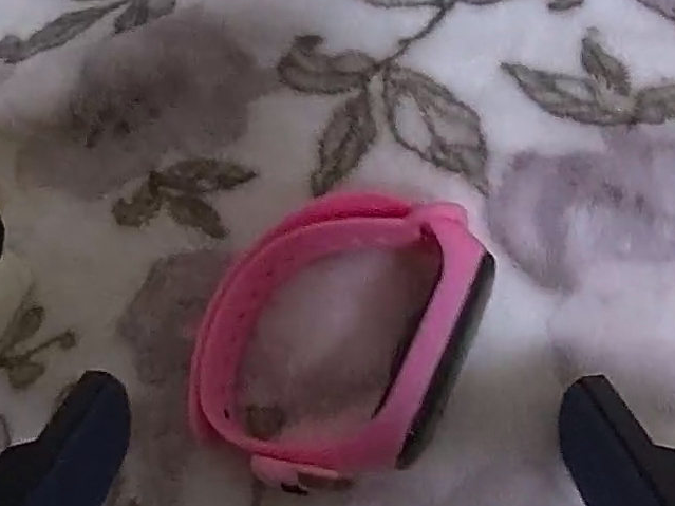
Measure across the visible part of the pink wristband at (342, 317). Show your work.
Physical span ≈ 6.0 cm
Edges: (272, 484), (392, 198)
Span in pixels = √((392 - 272)² + (484 - 198)²) = 310 px
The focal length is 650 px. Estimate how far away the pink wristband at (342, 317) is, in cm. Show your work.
Distance from the camera = focal length · physical span / span in pixels = 650 · 6.0 / 310 = 12.6 cm
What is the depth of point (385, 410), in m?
0.108
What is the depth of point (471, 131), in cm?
14.9
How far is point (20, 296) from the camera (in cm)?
15.1
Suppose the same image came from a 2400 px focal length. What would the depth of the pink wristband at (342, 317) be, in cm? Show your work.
Distance from the camera = focal length · physical span / span in pixels = 2400 · 6.0 / 310 = 46.5 cm
